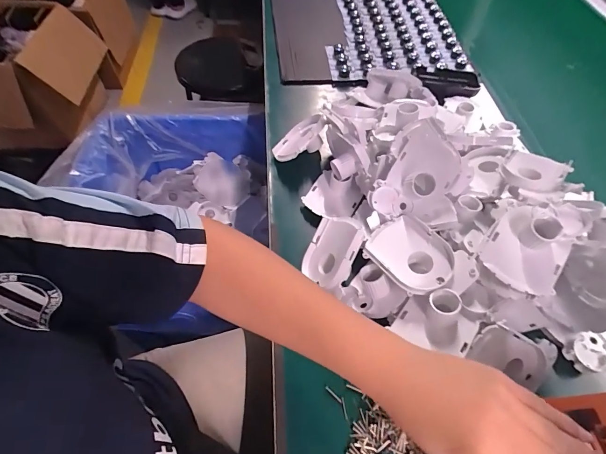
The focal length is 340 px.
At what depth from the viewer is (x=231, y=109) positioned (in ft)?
2.552

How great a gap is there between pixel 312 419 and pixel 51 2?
159.6 cm

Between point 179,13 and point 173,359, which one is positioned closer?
point 173,359

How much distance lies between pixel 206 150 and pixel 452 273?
2.227ft

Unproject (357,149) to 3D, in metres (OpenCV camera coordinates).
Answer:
(0.063, -0.089, 0.388)

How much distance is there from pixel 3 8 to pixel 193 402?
1.501 m

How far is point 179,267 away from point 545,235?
0.308 m

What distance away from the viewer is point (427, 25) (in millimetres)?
642

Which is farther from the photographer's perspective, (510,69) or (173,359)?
(510,69)

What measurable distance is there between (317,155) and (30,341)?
15.28 inches

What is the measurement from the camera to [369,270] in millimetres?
353

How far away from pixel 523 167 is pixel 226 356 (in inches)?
17.47

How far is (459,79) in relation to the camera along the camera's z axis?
1.820 feet

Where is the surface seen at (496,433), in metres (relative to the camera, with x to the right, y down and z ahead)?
(0.106, 0.113, 0.179)

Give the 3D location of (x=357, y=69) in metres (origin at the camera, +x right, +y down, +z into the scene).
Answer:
(0.094, -0.270, 0.588)

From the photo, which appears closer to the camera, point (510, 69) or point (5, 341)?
point (5, 341)

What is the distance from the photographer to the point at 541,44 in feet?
4.388

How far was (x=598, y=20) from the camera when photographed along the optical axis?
125.2 centimetres

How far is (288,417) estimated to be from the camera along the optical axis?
30.6cm

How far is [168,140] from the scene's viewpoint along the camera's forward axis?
2.675 feet

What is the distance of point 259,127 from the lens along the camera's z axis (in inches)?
30.83

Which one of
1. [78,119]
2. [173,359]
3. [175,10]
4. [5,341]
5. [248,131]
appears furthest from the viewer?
[175,10]

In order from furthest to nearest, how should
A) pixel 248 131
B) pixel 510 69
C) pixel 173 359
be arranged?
pixel 510 69 → pixel 248 131 → pixel 173 359
